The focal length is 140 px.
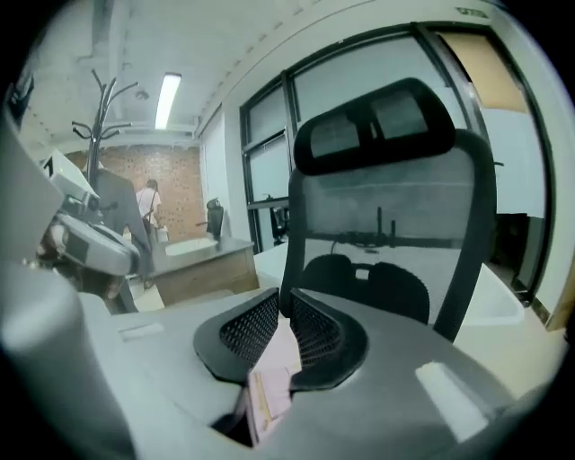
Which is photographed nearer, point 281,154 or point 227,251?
point 227,251

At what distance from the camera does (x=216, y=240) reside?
820 millimetres

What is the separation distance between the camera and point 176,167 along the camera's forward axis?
2208 mm

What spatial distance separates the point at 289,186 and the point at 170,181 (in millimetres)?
3015

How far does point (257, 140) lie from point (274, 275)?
1.71m

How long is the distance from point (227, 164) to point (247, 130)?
0.71 metres

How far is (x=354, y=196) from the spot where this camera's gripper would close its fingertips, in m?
0.28

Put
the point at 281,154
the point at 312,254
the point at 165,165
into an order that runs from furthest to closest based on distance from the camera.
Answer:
the point at 165,165
the point at 281,154
the point at 312,254

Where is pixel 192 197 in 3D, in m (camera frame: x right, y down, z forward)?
(-2.020, -0.604, 2.537)

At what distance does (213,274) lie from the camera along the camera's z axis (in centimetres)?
55.2

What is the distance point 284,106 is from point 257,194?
1.25 metres

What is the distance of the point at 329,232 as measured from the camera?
33.1 centimetres

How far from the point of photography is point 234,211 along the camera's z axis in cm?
189.4

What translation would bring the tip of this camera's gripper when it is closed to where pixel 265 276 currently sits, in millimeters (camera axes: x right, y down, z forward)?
(-114, 238, 631)

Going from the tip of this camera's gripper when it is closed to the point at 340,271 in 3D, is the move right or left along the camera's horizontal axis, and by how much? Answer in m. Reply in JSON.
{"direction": "right", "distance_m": 0.133}

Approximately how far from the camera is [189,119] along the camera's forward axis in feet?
6.12

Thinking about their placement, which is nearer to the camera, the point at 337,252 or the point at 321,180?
the point at 337,252

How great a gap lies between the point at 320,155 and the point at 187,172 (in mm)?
3167

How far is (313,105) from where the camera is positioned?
1.17 m

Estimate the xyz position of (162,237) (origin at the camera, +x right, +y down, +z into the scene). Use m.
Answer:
(-2.073, 0.207, 1.775)

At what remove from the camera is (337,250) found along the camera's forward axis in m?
0.31

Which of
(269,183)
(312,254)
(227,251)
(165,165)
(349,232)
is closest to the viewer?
(349,232)

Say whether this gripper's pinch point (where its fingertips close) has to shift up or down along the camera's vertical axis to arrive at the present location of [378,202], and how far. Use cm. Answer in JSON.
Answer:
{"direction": "up", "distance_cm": 10.1}

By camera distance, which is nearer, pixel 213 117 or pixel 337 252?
pixel 337 252

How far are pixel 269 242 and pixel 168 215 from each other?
2.14m

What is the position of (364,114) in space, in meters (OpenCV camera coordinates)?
(0.174, -0.248, 0.227)

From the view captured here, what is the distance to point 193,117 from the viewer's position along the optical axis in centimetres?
191.4
